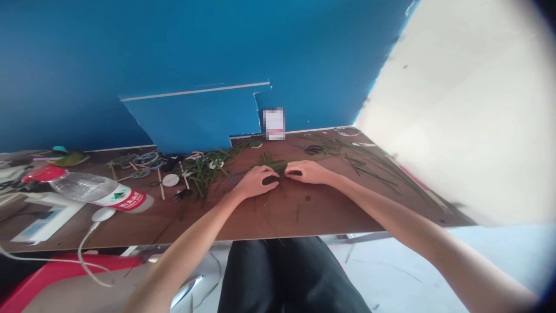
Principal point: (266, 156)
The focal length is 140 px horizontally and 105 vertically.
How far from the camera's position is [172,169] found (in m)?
0.499

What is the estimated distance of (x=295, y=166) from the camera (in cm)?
36.8

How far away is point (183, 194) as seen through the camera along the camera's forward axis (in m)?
0.406

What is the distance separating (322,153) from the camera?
0.487 m

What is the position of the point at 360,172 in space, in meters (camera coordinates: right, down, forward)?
(0.280, 0.065, 0.406)

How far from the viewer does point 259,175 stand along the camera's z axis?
0.375 m

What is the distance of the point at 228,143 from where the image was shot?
1.787ft

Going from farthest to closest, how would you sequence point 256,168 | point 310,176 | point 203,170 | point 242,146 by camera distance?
1. point 242,146
2. point 203,170
3. point 256,168
4. point 310,176

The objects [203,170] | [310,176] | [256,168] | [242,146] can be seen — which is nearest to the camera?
[310,176]

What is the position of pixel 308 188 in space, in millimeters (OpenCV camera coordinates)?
(116, 119, 377)

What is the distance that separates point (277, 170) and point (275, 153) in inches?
3.99

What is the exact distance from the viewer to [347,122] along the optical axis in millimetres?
593

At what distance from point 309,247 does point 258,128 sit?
55.1 centimetres

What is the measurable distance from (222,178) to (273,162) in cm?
18.3

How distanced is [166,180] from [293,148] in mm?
454

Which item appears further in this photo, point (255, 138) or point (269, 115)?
point (255, 138)

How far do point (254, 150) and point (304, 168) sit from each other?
9.75 inches

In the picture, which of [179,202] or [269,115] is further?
[269,115]

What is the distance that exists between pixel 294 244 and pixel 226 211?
29.4cm

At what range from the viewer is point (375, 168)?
40.9 cm

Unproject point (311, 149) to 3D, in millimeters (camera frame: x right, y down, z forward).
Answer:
(169, -32, 508)

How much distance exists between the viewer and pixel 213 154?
535mm

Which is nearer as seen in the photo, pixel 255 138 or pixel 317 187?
pixel 317 187
